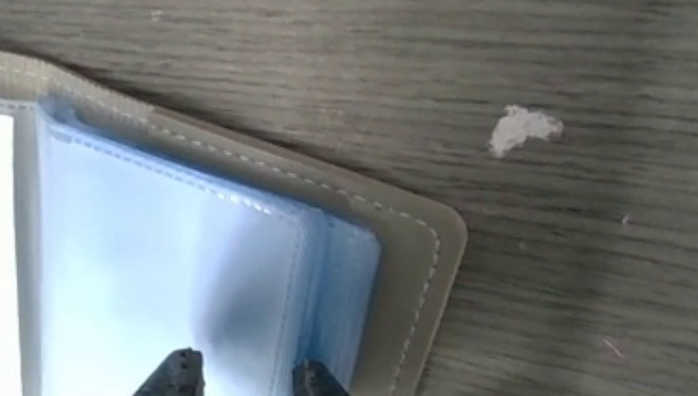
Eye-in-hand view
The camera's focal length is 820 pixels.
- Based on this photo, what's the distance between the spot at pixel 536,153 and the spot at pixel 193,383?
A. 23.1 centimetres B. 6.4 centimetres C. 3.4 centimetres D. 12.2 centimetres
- B. 6.4 centimetres
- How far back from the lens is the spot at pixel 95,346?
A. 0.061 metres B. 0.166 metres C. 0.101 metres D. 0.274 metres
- B. 0.166 metres
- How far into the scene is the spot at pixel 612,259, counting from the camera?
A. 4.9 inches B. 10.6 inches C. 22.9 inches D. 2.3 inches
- A. 4.9 inches
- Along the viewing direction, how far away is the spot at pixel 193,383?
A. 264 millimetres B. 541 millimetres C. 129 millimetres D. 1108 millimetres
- C. 129 millimetres
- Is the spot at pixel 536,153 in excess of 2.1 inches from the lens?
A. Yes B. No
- A. Yes
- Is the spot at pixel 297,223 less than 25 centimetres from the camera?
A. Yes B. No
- A. Yes
